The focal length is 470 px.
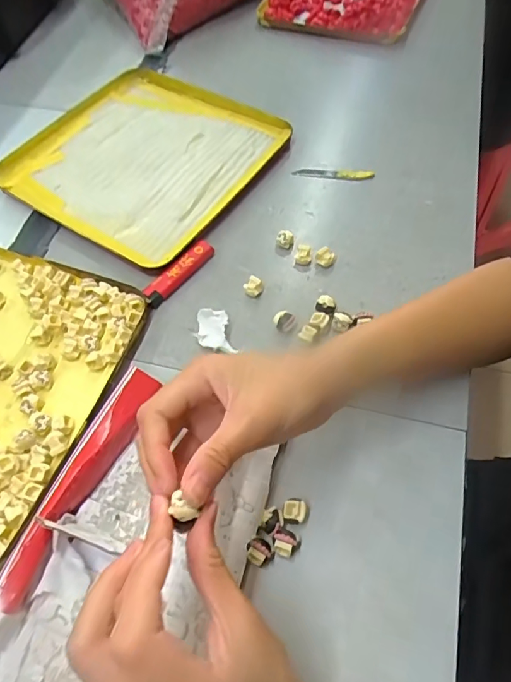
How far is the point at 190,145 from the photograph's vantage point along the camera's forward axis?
50.0 centimetres

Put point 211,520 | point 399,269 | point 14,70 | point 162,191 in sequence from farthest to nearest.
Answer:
point 14,70
point 162,191
point 399,269
point 211,520

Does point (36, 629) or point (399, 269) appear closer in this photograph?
point (36, 629)

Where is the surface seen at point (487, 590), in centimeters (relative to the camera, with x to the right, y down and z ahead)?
(17.9, 19.2, 36.3)

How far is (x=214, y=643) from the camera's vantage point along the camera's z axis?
206 millimetres

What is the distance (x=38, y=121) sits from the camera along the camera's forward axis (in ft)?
1.83

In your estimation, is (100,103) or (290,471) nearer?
(290,471)

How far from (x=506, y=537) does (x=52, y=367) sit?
38.1 cm

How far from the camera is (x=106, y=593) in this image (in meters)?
0.20

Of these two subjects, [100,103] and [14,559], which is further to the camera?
[100,103]

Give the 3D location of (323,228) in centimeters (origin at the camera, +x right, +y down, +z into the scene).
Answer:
(6.3, -10.4, 43.6)

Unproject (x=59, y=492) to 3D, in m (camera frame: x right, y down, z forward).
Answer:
(-0.126, 0.097, 0.303)

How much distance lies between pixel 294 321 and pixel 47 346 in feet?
0.68

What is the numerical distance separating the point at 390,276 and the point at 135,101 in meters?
0.37

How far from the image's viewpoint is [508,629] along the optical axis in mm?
330

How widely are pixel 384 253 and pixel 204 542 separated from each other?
299 millimetres

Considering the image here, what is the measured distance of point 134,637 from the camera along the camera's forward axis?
169 millimetres

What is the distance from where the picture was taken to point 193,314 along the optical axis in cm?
40.0

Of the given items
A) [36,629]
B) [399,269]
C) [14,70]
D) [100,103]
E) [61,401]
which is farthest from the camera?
[14,70]

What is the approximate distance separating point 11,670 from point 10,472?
0.11m

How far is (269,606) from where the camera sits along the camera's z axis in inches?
11.22

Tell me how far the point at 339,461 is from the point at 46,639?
21.2 centimetres

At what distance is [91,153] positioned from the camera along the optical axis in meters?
0.50
